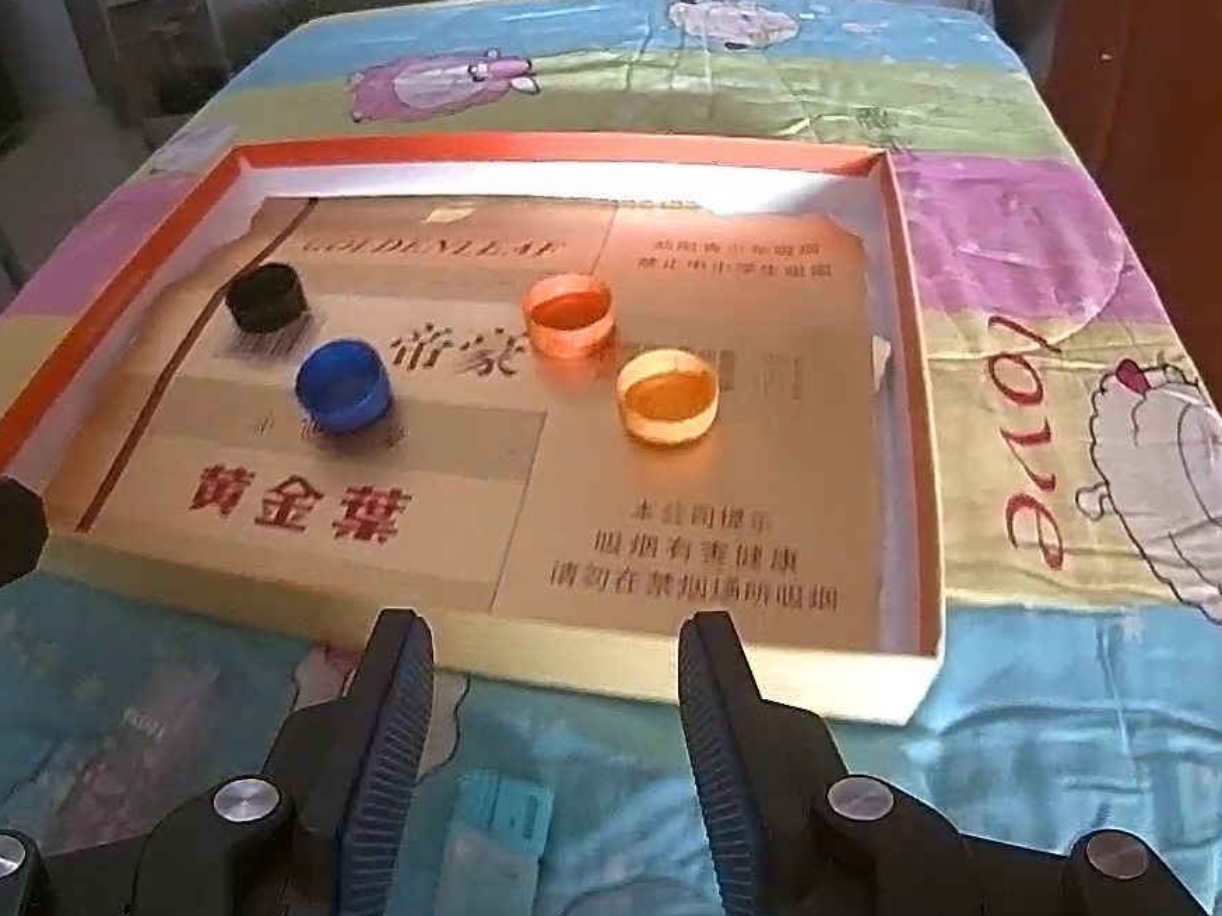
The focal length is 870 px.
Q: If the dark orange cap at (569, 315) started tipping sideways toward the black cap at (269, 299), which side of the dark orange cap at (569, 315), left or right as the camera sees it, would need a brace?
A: left
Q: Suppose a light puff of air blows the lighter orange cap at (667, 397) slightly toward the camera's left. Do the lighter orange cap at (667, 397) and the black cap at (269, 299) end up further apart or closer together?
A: closer together
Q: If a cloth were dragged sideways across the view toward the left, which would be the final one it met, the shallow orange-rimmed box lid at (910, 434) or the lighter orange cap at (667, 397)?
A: the lighter orange cap
